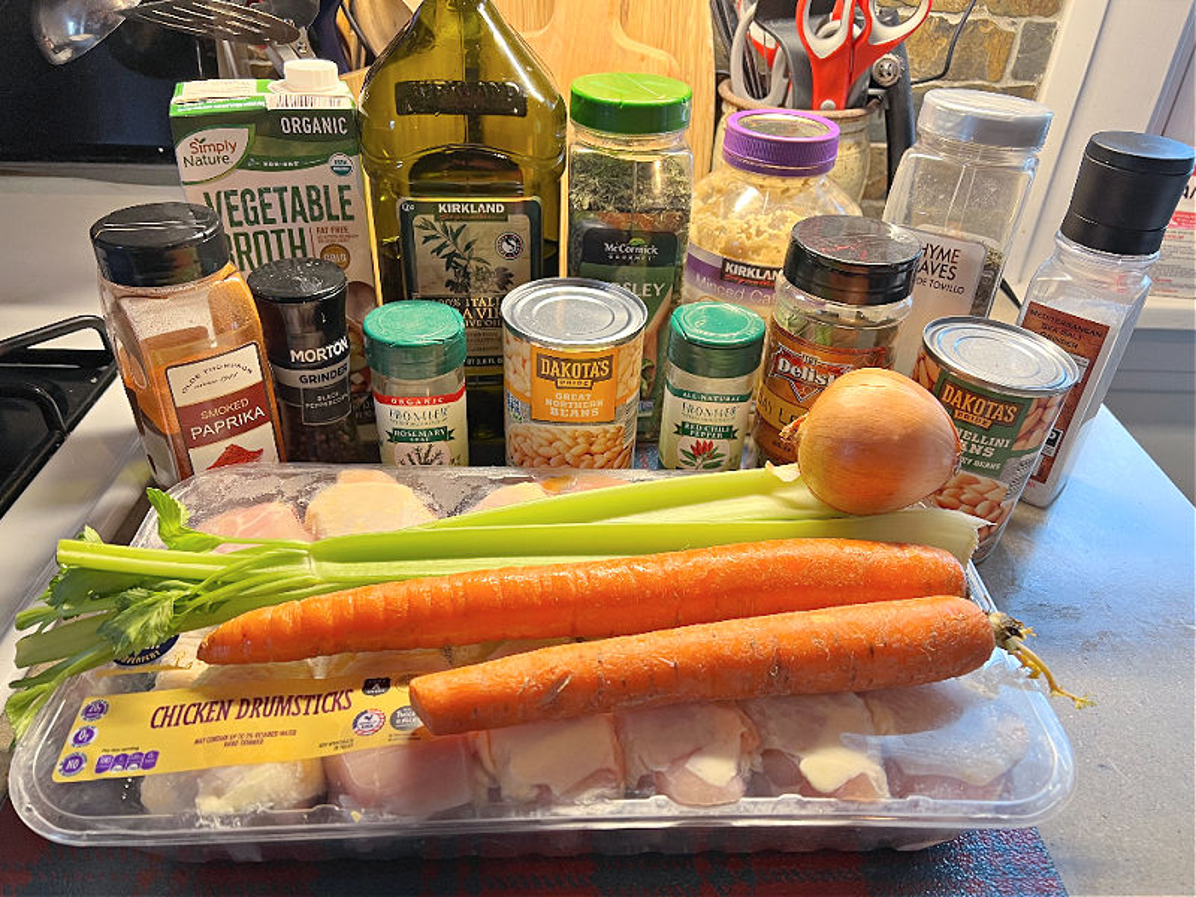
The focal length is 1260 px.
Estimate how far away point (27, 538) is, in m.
0.635
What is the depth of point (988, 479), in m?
0.628
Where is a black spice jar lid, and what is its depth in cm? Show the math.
Position in the image: (852, 259)
Edge pixels: (787, 254), (917, 266)
Size in the image = sqrt((917 - 787)^2 + (266 - 254)^2) = 131 px
Physical size: about 6.3 cm
Distance = focal length * physical size / size in the image = 1260 * 6.3 / 131 = 60.6 cm
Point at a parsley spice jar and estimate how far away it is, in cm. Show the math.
Position in the image: (631, 201)
Edge pixels: (622, 72), (649, 437)
Size in the image = sqrt((649 - 622)^2 + (437 - 72)^2) = 366 px
Physical size: about 19.1 cm
Distance = focal length * physical size / size in the image = 1260 * 19.1 / 366 = 65.8 cm
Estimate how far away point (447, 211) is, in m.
0.641
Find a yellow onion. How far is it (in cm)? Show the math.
Position in the image: (876, 443)
Edge pixels: (797, 449), (959, 437)
Size in the image = sqrt((959 - 797)^2 + (449 - 437)^2) = 162 px
Physical size: about 7.3 cm
Distance = focal length * physical size / size in the image = 1260 * 7.3 / 162 = 56.8 cm
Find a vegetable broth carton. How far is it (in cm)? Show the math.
Position in the image: (284, 186)
Edge pixels: (236, 81), (377, 458)
Size in the image = sqrt((377 - 236)^2 + (458 - 81)^2) = 403 px
Physical size: about 20.2 cm
Distance = focal length * physical size / size in the image = 1260 * 20.2 / 403 = 63.2 cm
